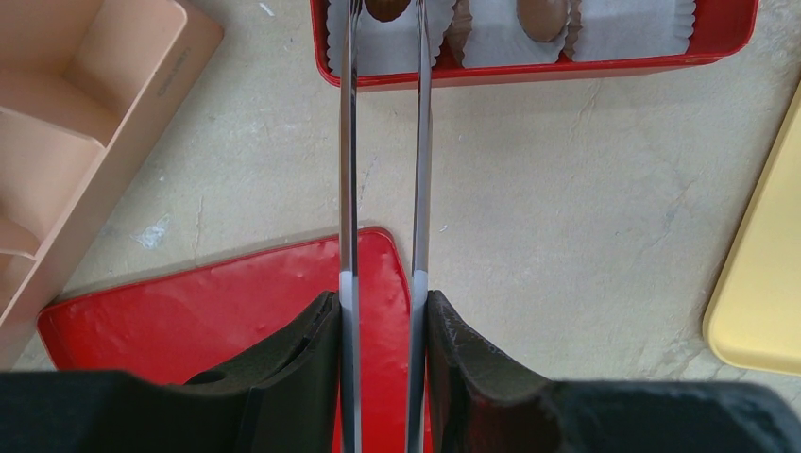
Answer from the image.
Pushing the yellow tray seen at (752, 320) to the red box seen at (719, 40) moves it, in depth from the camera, closer
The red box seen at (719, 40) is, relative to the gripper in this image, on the right.
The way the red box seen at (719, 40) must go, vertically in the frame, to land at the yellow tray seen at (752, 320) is down.
